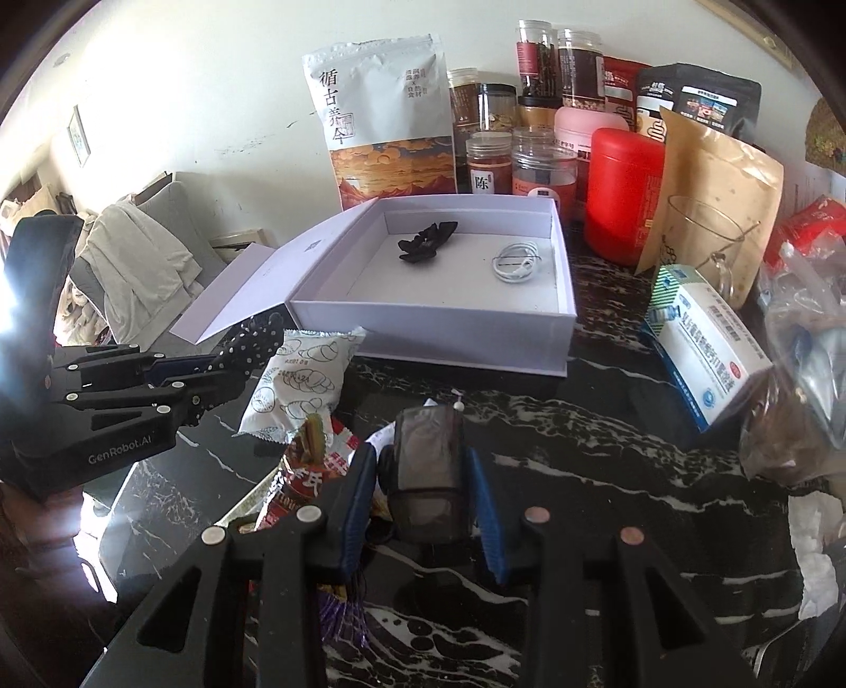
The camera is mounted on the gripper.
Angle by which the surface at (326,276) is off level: 86°
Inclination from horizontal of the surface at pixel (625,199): 89°
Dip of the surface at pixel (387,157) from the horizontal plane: 85°
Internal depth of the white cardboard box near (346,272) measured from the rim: 6 cm
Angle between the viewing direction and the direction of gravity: 45°
